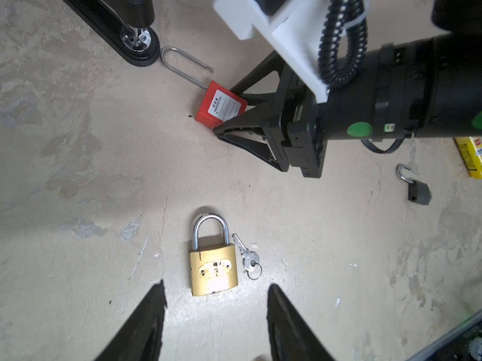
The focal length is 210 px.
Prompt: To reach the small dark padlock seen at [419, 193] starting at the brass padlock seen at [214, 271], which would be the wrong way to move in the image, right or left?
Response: left

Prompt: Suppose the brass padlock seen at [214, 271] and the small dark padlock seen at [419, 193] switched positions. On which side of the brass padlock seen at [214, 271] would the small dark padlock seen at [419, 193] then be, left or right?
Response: left

